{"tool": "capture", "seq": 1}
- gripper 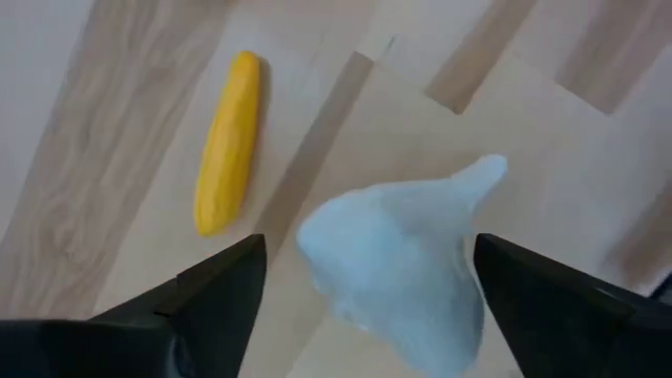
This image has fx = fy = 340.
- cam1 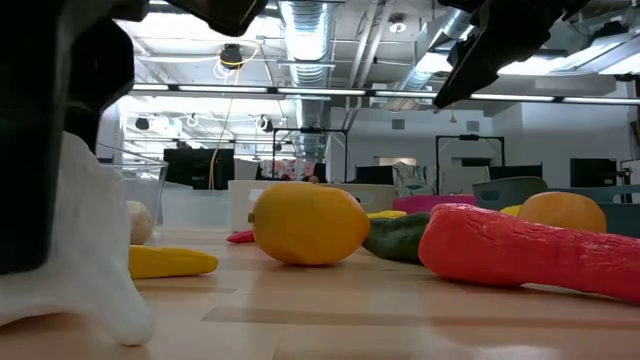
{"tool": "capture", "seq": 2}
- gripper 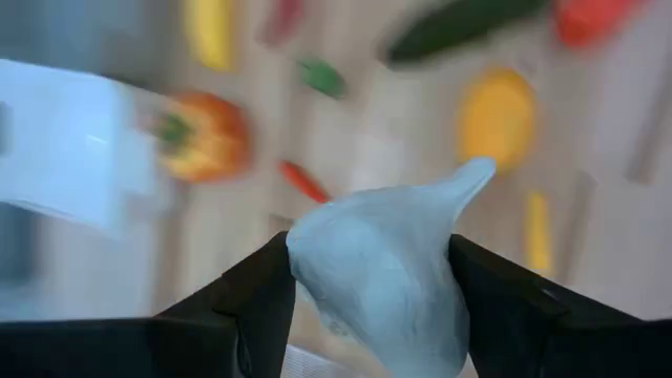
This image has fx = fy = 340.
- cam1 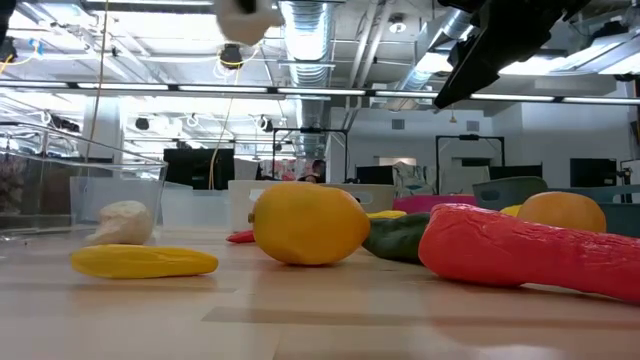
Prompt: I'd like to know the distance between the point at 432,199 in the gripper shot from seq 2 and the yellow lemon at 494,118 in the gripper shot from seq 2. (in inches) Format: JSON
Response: {"estimate_in": 6.3}

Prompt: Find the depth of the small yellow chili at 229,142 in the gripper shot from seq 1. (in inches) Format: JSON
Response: {"estimate_in": 4.5}

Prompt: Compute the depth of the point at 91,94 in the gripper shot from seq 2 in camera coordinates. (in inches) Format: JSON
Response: {"estimate_in": 11.1}

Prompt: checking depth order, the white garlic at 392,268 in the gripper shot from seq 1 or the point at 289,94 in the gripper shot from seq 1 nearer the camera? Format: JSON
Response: {"estimate": "white garlic at 392,268 in the gripper shot from seq 1"}

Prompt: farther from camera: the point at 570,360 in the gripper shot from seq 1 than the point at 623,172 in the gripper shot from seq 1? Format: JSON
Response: {"estimate": false}

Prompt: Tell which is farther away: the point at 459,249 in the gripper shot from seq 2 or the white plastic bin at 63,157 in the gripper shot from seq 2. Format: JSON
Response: {"estimate": "white plastic bin at 63,157 in the gripper shot from seq 2"}

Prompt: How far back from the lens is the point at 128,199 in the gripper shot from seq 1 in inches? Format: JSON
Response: {"estimate_in": 5.3}

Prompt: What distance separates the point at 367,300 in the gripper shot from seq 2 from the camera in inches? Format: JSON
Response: {"estimate_in": 3.1}

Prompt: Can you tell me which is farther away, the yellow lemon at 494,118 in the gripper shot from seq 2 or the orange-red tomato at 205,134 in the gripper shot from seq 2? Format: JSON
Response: {"estimate": "orange-red tomato"}

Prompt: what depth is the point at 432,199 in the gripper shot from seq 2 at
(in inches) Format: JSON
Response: {"estimate_in": 3.9}

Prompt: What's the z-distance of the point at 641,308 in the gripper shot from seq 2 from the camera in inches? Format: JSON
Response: {"estimate_in": 10.3}

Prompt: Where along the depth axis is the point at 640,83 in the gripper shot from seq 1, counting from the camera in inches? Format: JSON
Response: {"estimate_in": 4.4}

